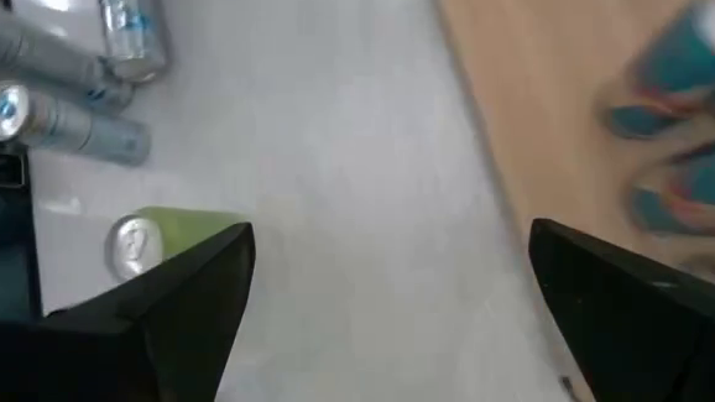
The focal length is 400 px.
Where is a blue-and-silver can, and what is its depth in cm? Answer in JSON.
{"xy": [29, 118], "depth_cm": 32.7}
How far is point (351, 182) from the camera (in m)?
0.389
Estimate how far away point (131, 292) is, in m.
0.067
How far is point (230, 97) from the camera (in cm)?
44.0
